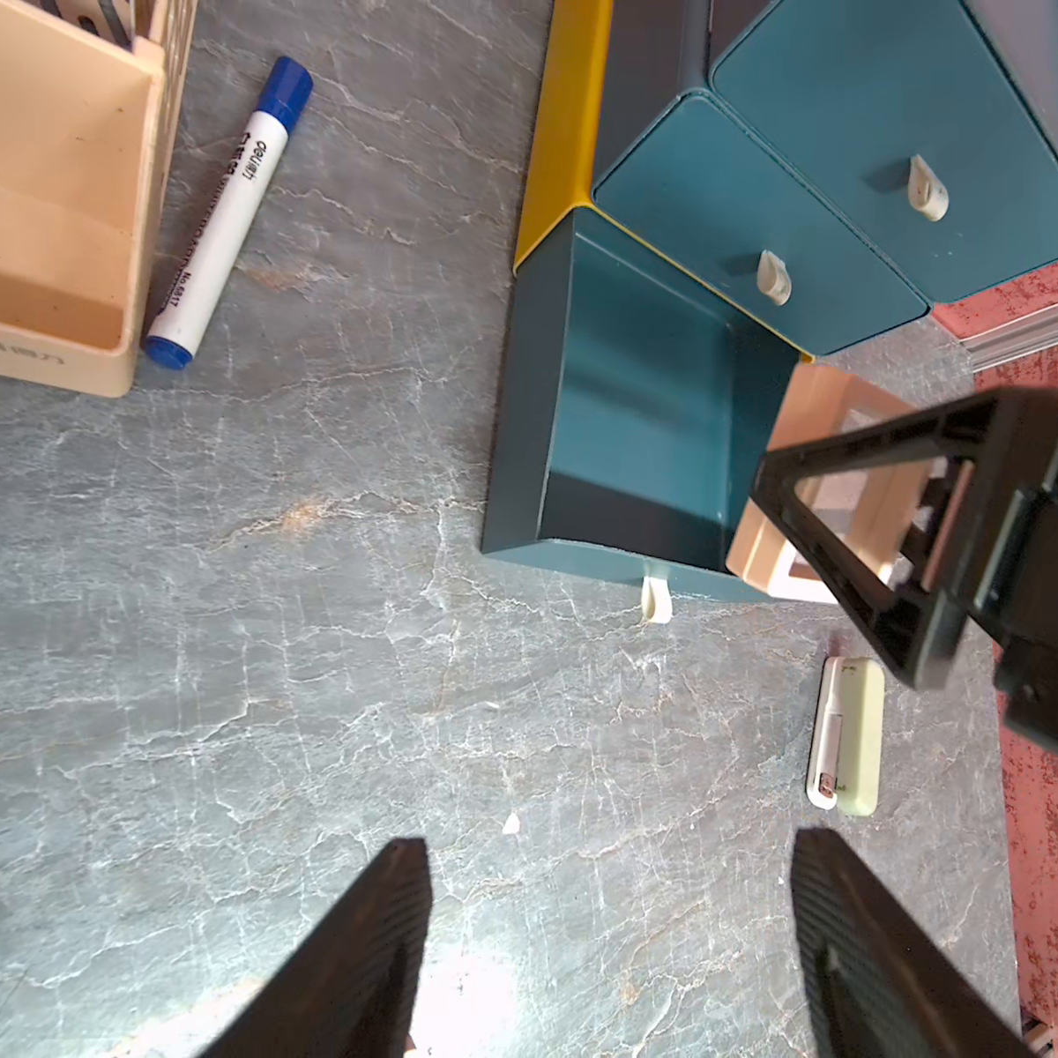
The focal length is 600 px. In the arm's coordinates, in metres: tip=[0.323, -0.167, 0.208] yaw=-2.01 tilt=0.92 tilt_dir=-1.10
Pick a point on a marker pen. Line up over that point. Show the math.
Marker pen: at (181, 324)
Going straight down, the gripper lands at: (314, 739)
Error right in the picture ≈ -0.064 m
Error up in the picture ≈ 0.147 m
Picture right, in the arm's axes = (cos(yaw), sin(yaw)) = (cos(-2.01), sin(-2.01)) = (-0.425, -0.905)
Picture up, in the arm's axes = (-sin(yaw), cos(yaw)) = (0.905, -0.425)
Move = error right × picture right + error up × picture up = -0.064 × (-0.425, -0.905) + 0.147 × (0.905, -0.425) = (0.160, -0.005) m
Target = tip + move = (0.323, -0.167) + (0.160, -0.005) = (0.483, -0.172) m
Distance to move = √(0.160² + (-0.005)²) = 0.160 m
Already lined up (within 0.02 m)? 0.160 ≥ 0.02, so no
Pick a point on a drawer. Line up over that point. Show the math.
Drawer: at (704, 192)
Going straight down, the gripper lands at: (314, 739)
Error right in the picture ≈ 0.118 m
Error up in the picture ≈ 0.226 m
Picture right, in the arm's axes = (cos(yaw), sin(yaw)) = (cos(-2.01), sin(-2.01)) = (-0.425, -0.905)
Picture up, in the arm's axes = (-sin(yaw), cos(yaw)) = (0.905, -0.425)
Move = error right × picture right + error up × picture up = 0.118 × (-0.425, -0.905) + 0.226 × (0.905, -0.425) = (0.154, -0.203) m
Target = tip + move = (0.323, -0.167) + (0.154, -0.203) = (0.477, -0.370) m
Distance to move = √(0.154² + (-0.203)²) = 0.255 m
Already lined up (within 0.02 m)? 0.255 ≥ 0.02, so no
